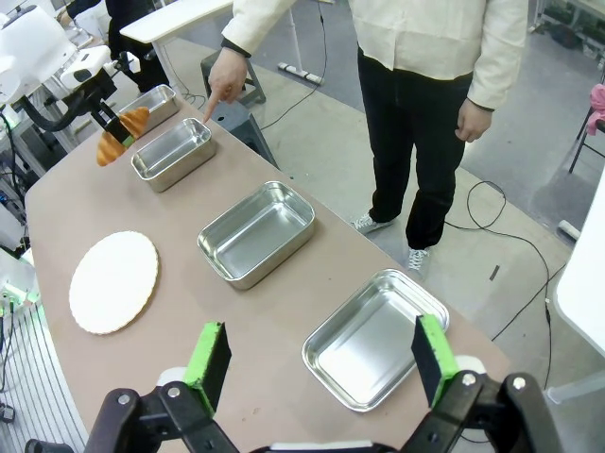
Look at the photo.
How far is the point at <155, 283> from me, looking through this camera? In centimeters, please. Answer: 58.7 centimeters
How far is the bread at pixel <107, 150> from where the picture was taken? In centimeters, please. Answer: 56.5 centimeters
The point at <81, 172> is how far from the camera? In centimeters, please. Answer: 83.1 centimeters
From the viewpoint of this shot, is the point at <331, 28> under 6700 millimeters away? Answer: yes
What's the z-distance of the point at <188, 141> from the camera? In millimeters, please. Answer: 796 millimeters
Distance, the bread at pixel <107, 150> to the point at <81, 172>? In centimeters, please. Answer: 37.6 centimeters
